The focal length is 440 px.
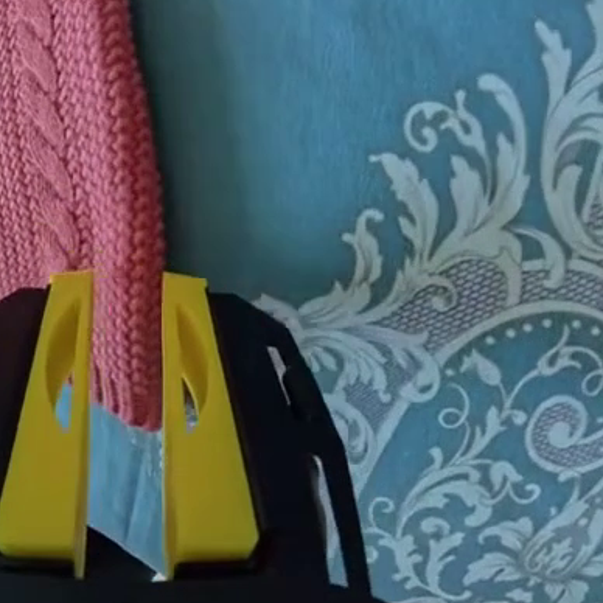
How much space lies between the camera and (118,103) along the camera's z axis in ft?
0.59

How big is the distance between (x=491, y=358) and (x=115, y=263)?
7.37 inches

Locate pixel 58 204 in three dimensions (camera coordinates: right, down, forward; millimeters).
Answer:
(-136, -57, 216)

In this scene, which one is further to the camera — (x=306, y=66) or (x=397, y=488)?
(x=397, y=488)

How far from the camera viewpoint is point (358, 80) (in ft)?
0.57

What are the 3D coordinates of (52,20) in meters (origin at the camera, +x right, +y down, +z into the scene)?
(-0.122, -0.157, 0.179)

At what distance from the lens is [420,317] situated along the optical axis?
0.662 ft

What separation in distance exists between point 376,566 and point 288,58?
28.4cm

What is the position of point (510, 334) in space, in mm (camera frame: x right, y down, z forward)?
(95, 15, 193)

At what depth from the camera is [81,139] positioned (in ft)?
0.64

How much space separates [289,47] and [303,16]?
1.5 cm

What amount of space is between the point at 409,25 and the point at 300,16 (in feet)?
0.15

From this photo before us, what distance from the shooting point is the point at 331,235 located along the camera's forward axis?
201 millimetres

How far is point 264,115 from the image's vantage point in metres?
0.19

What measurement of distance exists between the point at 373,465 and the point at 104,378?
0.528 feet

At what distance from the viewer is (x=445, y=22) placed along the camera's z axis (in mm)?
157

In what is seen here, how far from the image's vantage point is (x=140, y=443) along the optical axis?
0.920 feet

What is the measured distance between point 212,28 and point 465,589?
339mm

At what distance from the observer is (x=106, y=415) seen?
0.28m

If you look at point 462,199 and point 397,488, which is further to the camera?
point 397,488

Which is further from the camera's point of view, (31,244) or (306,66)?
(31,244)
